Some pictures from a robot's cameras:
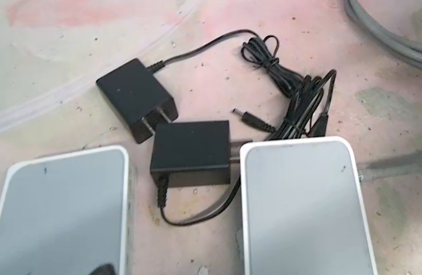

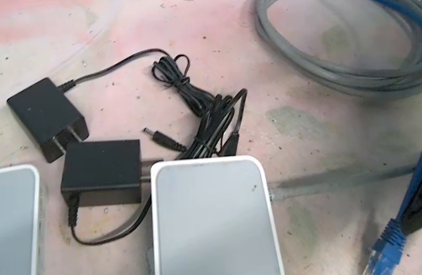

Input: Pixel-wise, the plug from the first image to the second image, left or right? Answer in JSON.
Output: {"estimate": "left"}
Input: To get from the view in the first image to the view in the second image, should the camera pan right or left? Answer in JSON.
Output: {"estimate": "right"}
